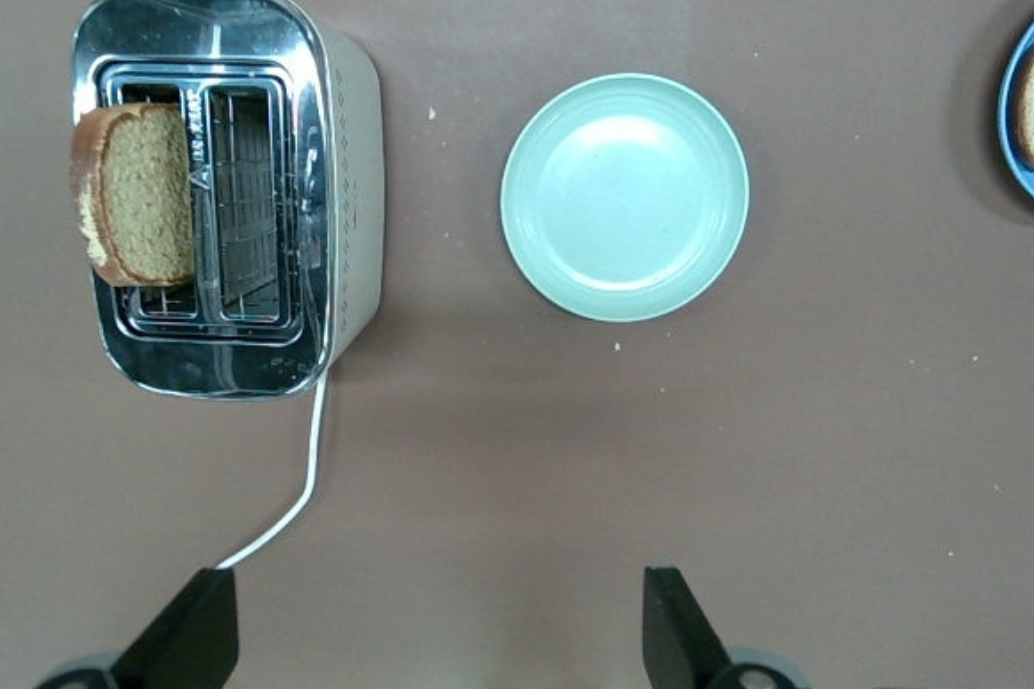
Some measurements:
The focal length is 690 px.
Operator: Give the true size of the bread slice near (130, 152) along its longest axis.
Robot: 9.9 centimetres
